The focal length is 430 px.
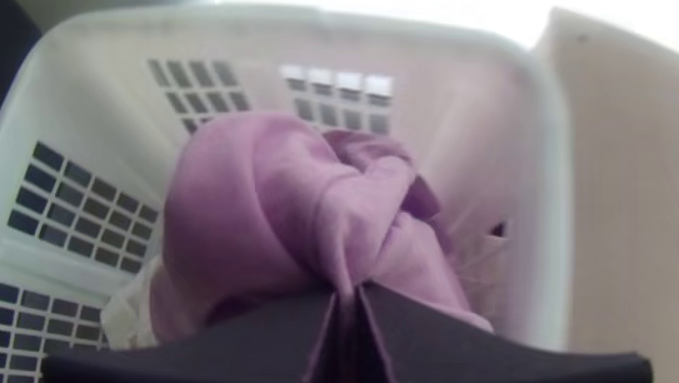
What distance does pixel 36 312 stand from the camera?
0.307m

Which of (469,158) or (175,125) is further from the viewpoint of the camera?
(175,125)

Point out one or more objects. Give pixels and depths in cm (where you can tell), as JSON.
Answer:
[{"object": "pink cloth", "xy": [249, 194]}, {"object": "laundry basket", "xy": [275, 21], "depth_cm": 25.8}]

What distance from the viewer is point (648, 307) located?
0.641 feet

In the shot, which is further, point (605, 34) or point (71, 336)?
point (71, 336)

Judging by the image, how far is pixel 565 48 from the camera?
0.256m

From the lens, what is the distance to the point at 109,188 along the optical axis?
1.256 ft

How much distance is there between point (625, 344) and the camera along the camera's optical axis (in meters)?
0.189

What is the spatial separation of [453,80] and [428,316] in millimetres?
209

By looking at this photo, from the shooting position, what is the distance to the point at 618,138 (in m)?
0.232

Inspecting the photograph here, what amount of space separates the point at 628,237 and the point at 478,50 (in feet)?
0.471

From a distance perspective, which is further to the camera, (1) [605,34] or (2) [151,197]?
(2) [151,197]

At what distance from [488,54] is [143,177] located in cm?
35.5

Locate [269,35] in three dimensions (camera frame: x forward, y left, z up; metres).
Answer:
(0.268, 0.046, 0.102)

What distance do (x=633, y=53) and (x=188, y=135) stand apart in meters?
0.392

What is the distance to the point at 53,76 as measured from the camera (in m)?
0.292

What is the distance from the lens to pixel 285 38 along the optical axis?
0.874 ft

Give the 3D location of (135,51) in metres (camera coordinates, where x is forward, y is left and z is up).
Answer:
(0.300, 0.161, 0.108)
